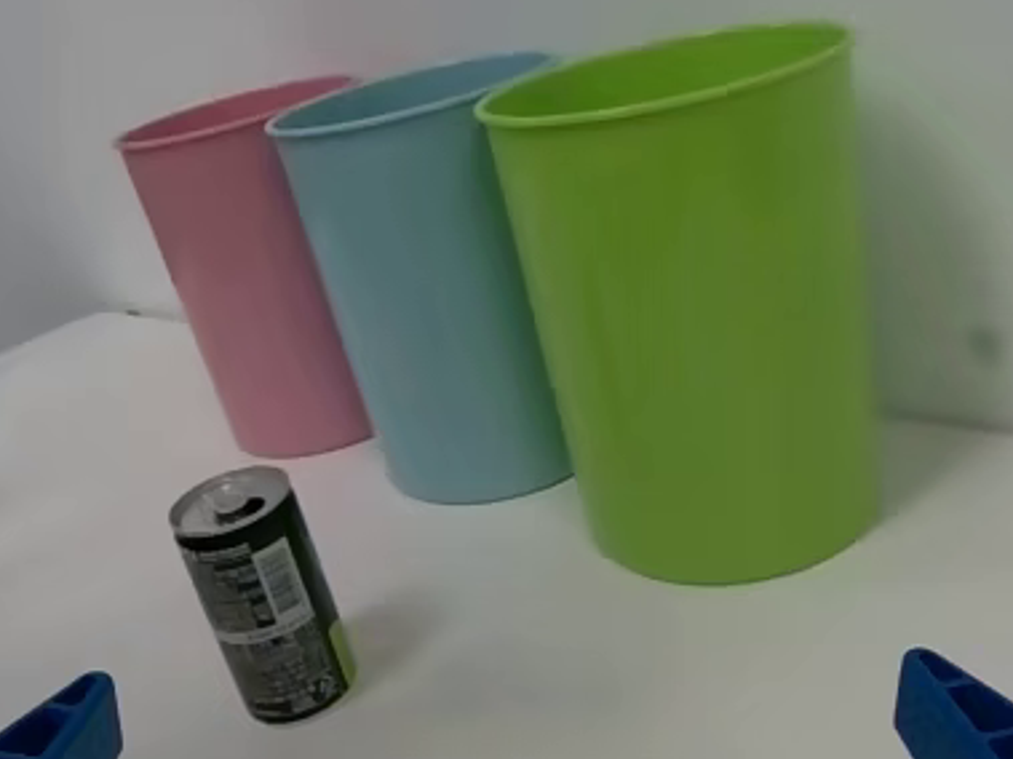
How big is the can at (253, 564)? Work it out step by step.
True size ≈ 11.2 cm
Endpoints: (219, 477), (314, 715)
Apparent size = √((314 - 219)² + (715 - 477)²) = 256 px
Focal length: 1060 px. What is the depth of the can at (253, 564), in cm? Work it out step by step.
Distance from the camera = focal length · true size / apparent size = 1060 · 11.2 / 256 = 46.4 cm
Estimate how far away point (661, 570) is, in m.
0.492
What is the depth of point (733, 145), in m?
0.390
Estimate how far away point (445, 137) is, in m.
0.504
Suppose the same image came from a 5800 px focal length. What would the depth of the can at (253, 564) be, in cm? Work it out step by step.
Distance from the camera = focal length · true size / apparent size = 5800 · 11.2 / 256 = 253.7 cm
